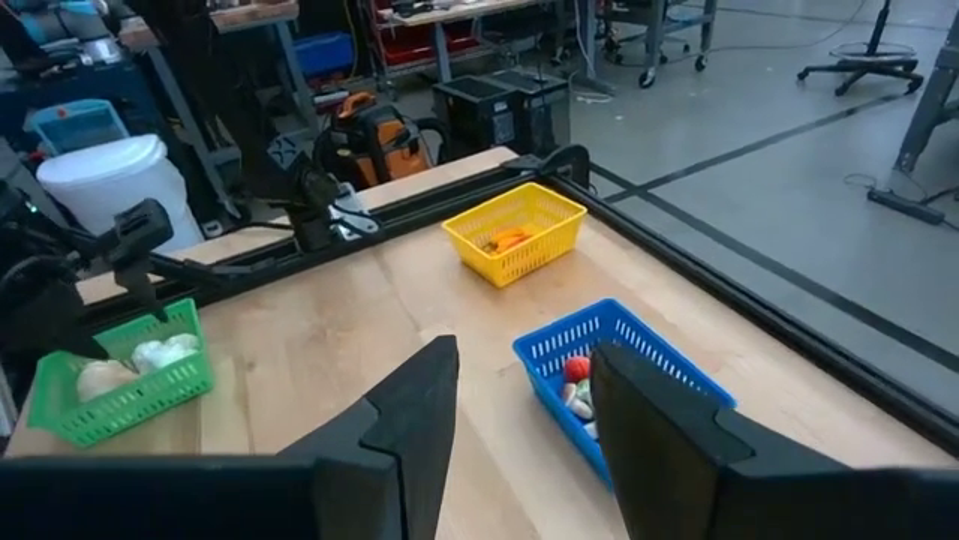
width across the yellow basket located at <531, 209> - 159 mm
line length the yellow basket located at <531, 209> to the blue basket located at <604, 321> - 257 mm
